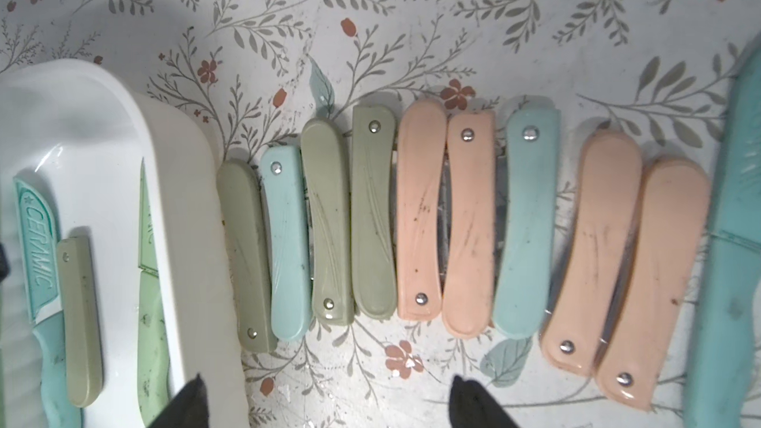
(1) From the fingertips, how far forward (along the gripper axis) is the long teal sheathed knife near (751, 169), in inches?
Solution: About 3.1 inches.
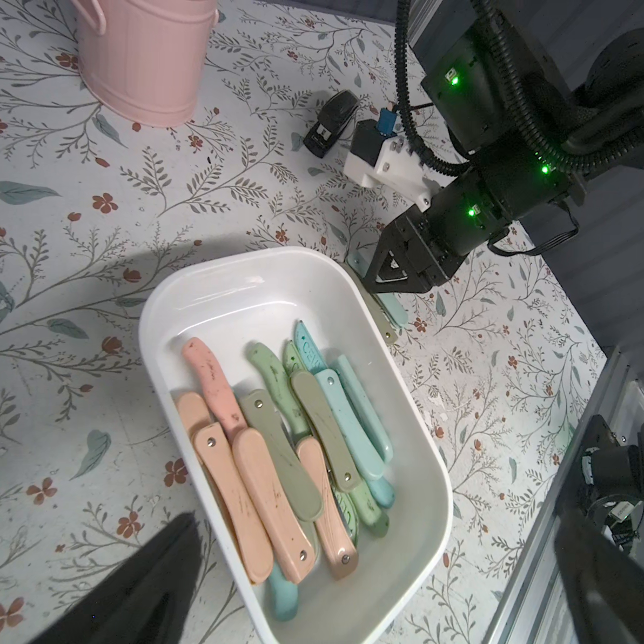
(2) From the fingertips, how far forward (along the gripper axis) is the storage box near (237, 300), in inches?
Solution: About 8.5 inches.
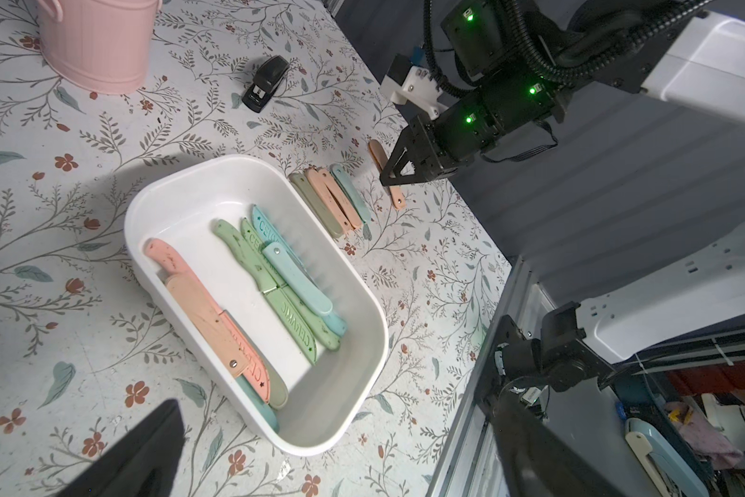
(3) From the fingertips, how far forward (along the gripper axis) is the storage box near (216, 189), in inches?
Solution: About 10.0 inches.
